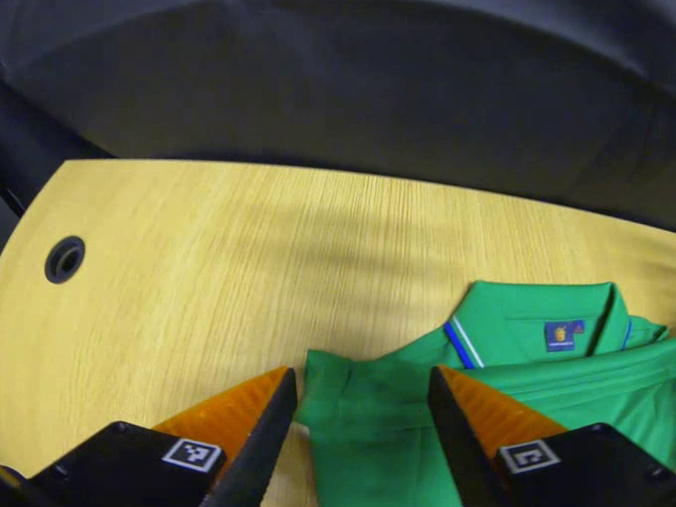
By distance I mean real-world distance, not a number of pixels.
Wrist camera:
- Say how far the point at (483,399) is from the point at (474,63).
- Roughly 23.9 centimetres.
- Could you check if the point at (137,204) is closer to the camera than 20 centimetres? Write 1 for yes and 0 for no.
- 0
- Distance of the point at (580,454) relative to the point at (360,303)?
- Roughly 21.9 centimetres.
- Straight-line distance, the point at (137,204) to the point at (507,213)?
- Roughly 42.4 centimetres.
- For the point at (483,399) and the point at (580,454), whose distance to the camera is larger?
- The point at (483,399).
- i need the depth for the point at (360,303)
- Roughly 26.2 centimetres.
